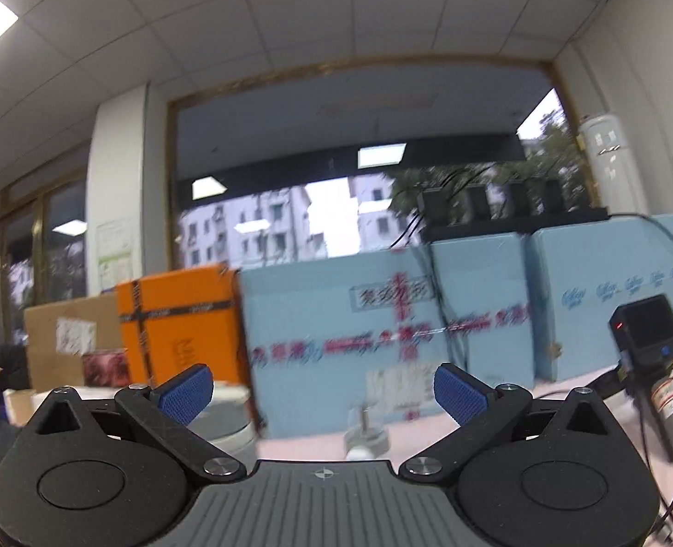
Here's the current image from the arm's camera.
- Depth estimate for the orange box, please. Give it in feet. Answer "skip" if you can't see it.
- around 1.7 ft
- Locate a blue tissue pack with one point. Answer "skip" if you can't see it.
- skip
